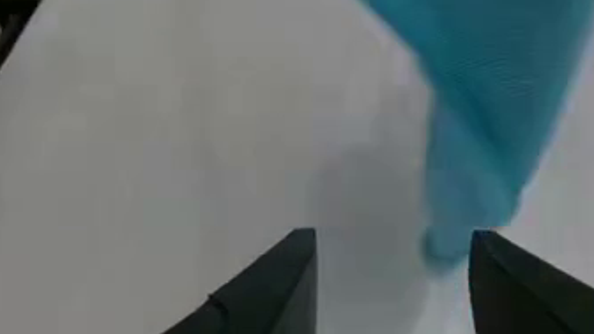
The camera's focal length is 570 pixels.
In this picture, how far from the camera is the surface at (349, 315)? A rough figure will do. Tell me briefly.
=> That's 0.30 metres.
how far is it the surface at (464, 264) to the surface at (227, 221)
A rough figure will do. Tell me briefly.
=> That's roughly 0.14 metres.
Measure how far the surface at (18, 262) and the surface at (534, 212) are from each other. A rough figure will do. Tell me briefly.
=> ~0.29 metres
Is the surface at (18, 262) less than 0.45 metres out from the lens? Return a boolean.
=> True
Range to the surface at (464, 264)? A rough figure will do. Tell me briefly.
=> The depth is 0.32 metres.
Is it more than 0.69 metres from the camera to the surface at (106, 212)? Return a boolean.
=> False
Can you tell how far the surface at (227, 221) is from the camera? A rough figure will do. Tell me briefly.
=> 0.33 metres, roughly.
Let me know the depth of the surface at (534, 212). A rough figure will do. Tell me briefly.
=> The depth is 0.34 metres.
